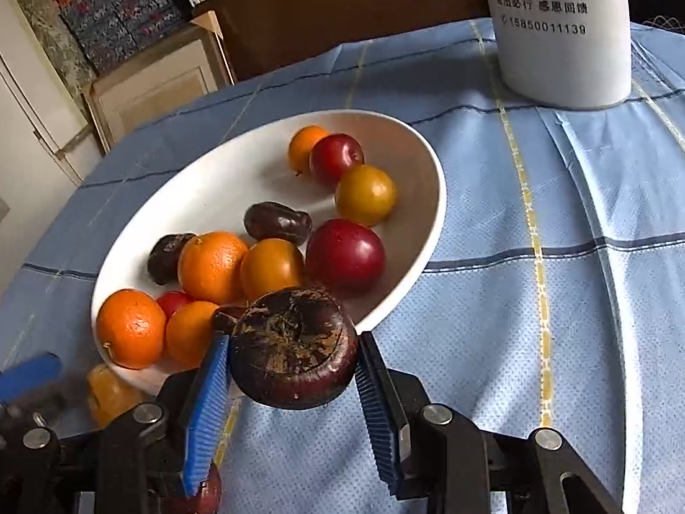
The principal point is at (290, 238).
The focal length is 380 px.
### Output the position of the white thermos jug relative to the camera: x, y, z in inches, axes x right, y down, z forward.
(8.3, -6.0, 8.6)

